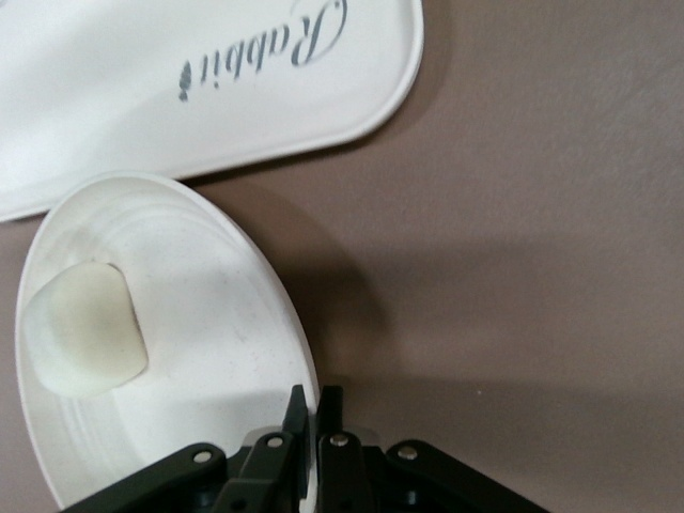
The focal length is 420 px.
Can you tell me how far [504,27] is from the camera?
13.4 cm

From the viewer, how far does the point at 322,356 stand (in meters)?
0.17

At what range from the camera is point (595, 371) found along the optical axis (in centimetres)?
13.5

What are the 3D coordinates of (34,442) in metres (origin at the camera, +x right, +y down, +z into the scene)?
(-0.176, 0.105, 0.232)

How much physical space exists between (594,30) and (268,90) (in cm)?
11.5

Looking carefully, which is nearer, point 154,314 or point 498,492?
point 498,492

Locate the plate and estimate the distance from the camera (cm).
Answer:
(215,321), 19.4 cm

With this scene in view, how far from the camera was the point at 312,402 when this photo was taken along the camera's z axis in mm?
144

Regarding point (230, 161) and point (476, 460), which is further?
point (230, 161)

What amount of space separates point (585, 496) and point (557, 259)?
8.3cm

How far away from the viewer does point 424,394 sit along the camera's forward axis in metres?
0.16

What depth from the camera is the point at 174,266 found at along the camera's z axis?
0.657 feet

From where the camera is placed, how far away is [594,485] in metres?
0.14

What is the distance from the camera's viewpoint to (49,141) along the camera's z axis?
226 mm

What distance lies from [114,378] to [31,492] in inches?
6.54

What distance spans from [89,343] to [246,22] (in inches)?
6.39

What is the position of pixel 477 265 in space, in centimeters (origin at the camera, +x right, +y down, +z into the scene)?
(4.7, 0.3, 14.7)
